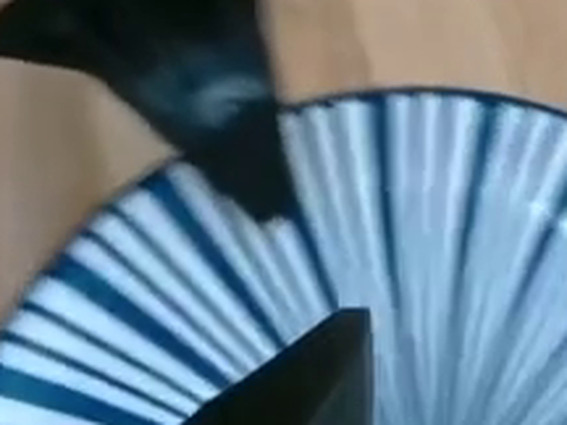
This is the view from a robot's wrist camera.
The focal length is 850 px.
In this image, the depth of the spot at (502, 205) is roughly 0.202 m.
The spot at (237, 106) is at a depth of 0.185 m.
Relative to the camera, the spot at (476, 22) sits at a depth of 0.319 m.
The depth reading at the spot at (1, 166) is 0.296 m.
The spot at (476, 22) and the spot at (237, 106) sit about 0.166 m from each other.
